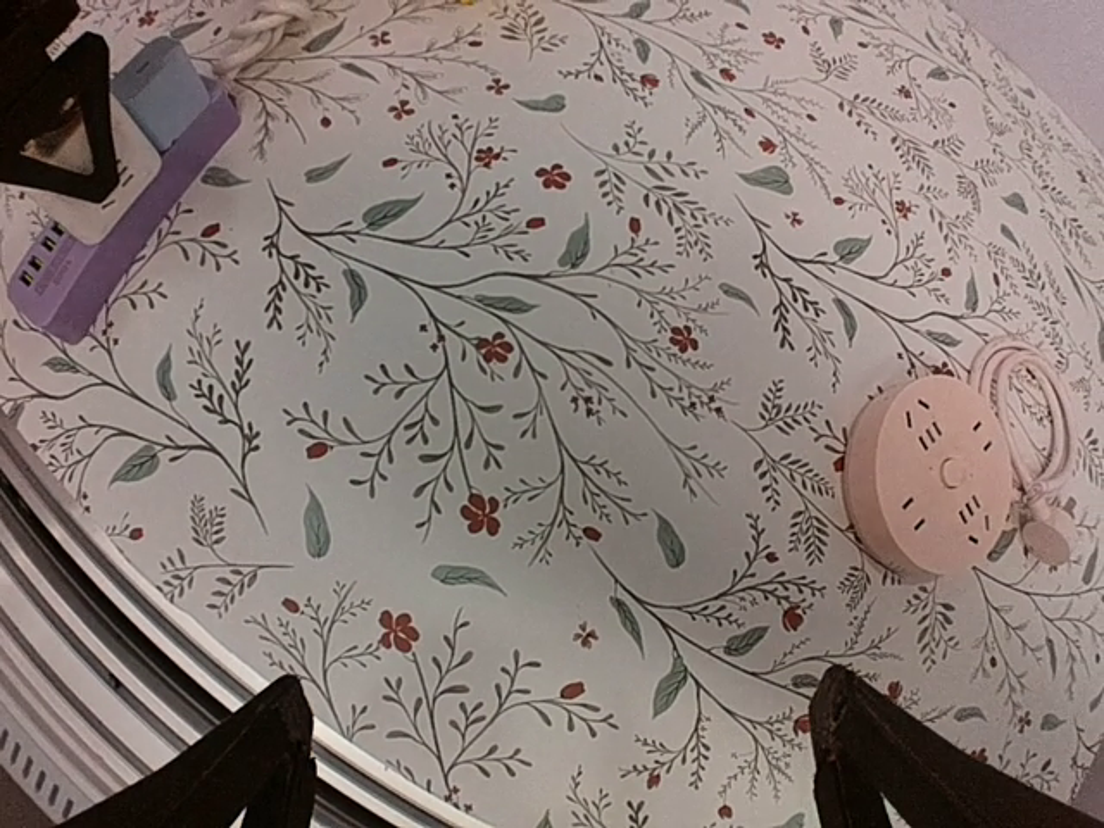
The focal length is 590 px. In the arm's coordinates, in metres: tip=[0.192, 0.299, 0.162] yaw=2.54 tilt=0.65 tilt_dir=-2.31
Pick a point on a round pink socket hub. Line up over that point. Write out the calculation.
Round pink socket hub: pixel (940, 475)
Spot straight below the gripper: (525, 609)
Gap right in the image: about 0.200 m
Gap up in the image: about 0.048 m
Image right, in the arm's axes = (cos(yaw), sin(yaw)) = (cos(2.54), sin(2.54)) = (-0.824, 0.566)
Image up, in the arm's axes = (-sin(yaw), cos(yaw)) = (-0.566, -0.824)
Move = gap right * image right + gap up * image up = 0.200 * (-0.824, 0.566) + 0.048 * (-0.566, -0.824) = (-0.192, 0.074) m
New position = tip + move = (0.192, 0.299) + (-0.192, 0.074) = (0.000, 0.373) m
Distance to move = sqrt((-0.192)^2 + 0.074^2) = 0.206 m
Lined up before the move (within 0.02 m)? 0.206 >= 0.02, so no
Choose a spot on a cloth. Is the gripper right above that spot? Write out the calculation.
Cloth: pixel (561, 759)
Spot straight below the gripper: (525, 609)
Gap right in the image: about 0.014 m
Gap up in the image: about -0.072 m
Image right, in the arm's axes = (cos(yaw), sin(yaw)) = (cos(2.54), sin(2.54)) = (-0.824, 0.566)
Image up, in the arm's axes = (-sin(yaw), cos(yaw)) = (-0.566, -0.824)
Move = gap right * image right + gap up * image up = 0.014 * (-0.824, 0.566) + (-0.072) * (-0.566, -0.824) = (0.029, 0.067) m
New position = tip + move = (0.192, 0.299) + (0.029, 0.067) = (0.221, 0.366) m
Distance to move = sqrt(0.029^2 + 0.067^2) = 0.073 m
Lined up (within 0.02 m)? 0.073 >= 0.02, so no
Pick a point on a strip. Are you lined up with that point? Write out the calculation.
Strip: pixel (142, 211)
Spot straight below the gripper: (525, 609)
Gap right in the image: about -0.199 m
Gap up in the image: about 0.189 m
Image right, in the arm's axes = (cos(yaw), sin(yaw)) = (cos(2.54), sin(2.54)) = (-0.824, 0.566)
Image up, in the arm's axes = (-sin(yaw), cos(yaw)) = (-0.566, -0.824)
Move = gap right * image right + gap up * image up = -0.199 * (-0.824, 0.566) + 0.189 * (-0.566, -0.824) = (0.057, -0.268) m
New position = tip + move = (0.192, 0.299) + (0.057, -0.268) = (0.249, 0.031) m
Distance to move = sqrt(0.057^2 + (-0.268)^2) = 0.274 m
Lined up (within 0.02 m)? 0.274 >= 0.02, so no
